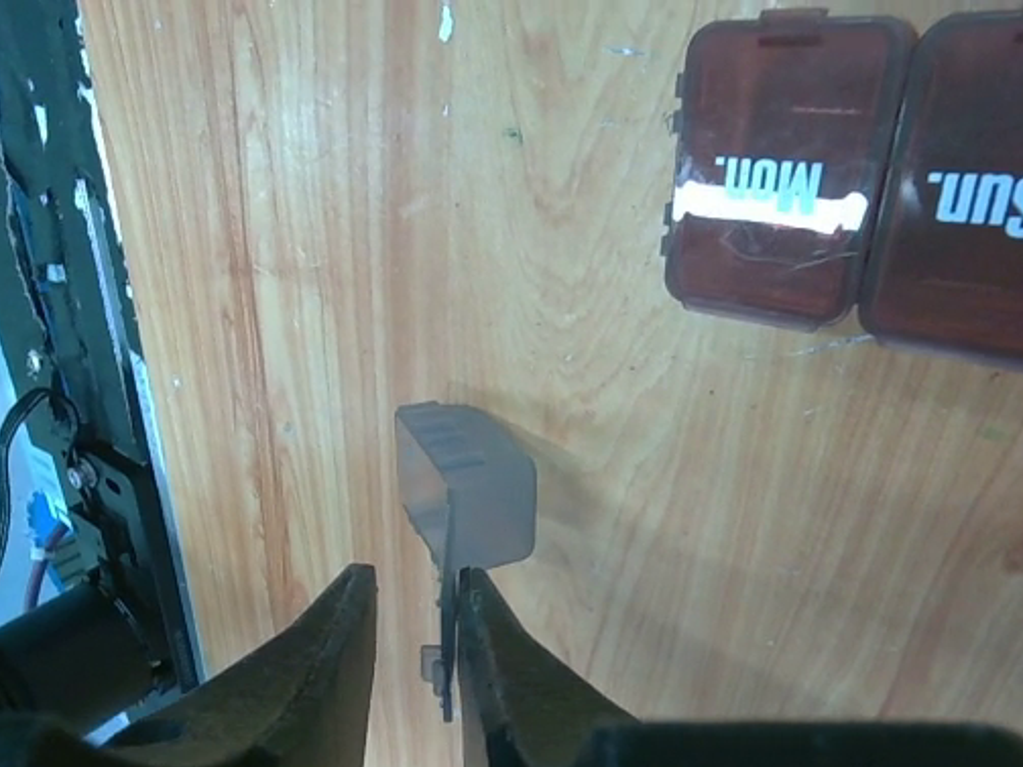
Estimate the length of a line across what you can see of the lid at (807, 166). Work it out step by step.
Real size ≈ 2.7 cm
Edge pixels: (681, 142), (881, 180)
Size in the image = √((881 - 681)² + (180 - 142)²) = 204 px
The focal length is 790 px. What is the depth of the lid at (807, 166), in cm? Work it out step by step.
Distance = focal length × real size / size in the image = 790 × 2.7 / 204 = 10.5 cm
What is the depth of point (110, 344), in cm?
30.0
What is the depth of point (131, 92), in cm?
22.6
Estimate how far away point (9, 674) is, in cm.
32.2
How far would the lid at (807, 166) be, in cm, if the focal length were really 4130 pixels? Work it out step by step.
Distance = focal length × real size / size in the image = 4130 × 2.7 / 204 = 54.7 cm
